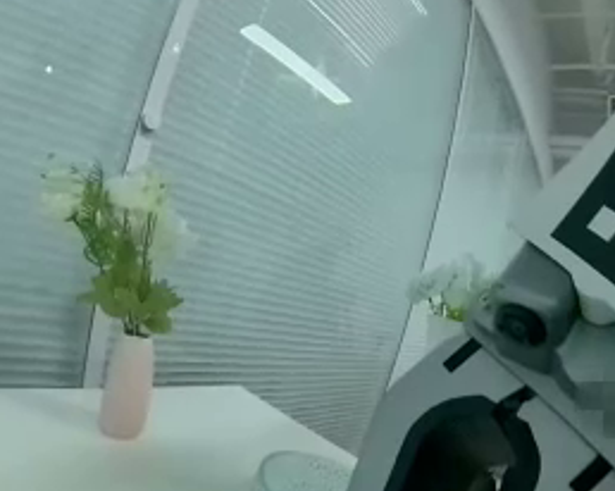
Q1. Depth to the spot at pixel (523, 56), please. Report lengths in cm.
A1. about 206.8 centimeters

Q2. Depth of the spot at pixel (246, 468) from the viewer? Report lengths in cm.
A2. about 38.0 centimeters

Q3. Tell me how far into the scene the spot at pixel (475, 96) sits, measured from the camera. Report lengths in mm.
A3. about 1565 millimeters

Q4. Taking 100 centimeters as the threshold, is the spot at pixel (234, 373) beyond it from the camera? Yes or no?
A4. no

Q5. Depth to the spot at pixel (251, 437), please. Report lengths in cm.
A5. about 46.8 centimeters

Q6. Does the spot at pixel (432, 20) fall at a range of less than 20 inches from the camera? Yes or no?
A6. no

